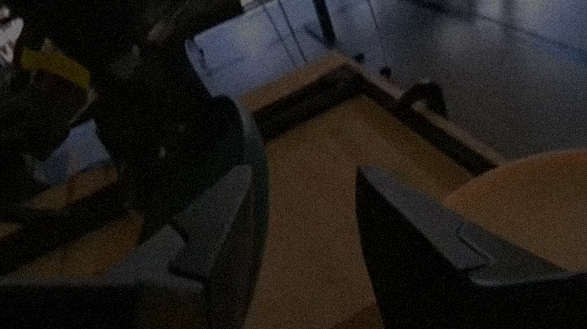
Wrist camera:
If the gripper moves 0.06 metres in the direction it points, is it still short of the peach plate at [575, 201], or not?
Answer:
Yes
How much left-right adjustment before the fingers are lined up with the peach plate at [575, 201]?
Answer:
Right 0.156 metres
